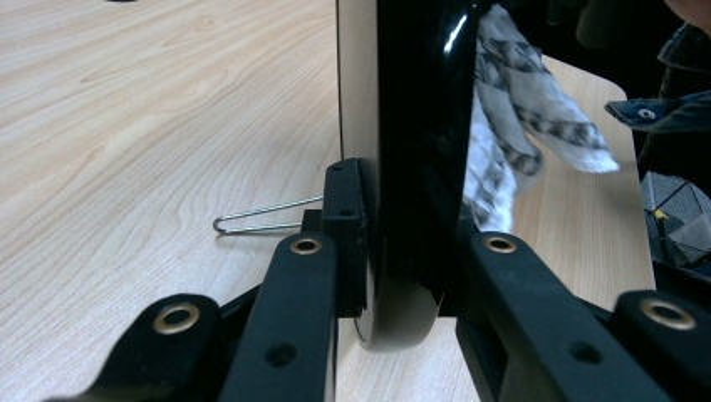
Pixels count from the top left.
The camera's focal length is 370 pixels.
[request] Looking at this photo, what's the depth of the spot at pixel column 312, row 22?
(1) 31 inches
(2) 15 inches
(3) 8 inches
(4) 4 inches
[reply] 2
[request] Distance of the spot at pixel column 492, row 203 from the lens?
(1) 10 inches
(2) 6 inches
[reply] 2
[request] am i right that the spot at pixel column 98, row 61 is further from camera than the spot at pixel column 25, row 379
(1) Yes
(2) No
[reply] 1
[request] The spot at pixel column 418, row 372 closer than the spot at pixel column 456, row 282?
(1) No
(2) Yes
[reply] 1
